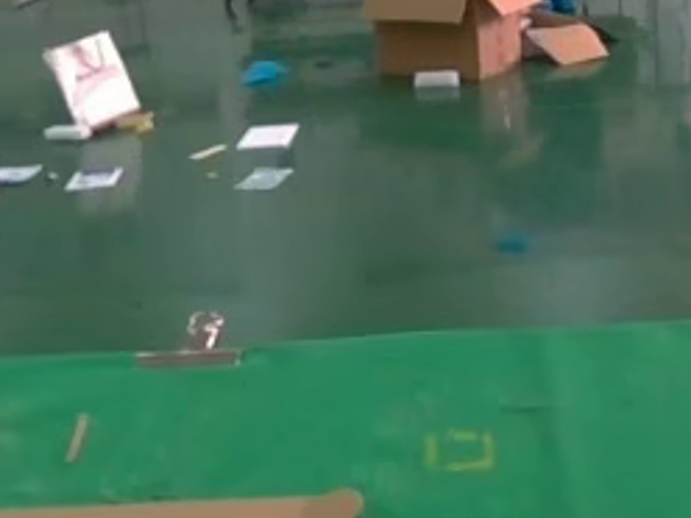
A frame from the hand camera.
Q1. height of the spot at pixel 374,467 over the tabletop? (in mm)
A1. 0 mm

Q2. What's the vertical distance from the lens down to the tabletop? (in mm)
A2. 340 mm

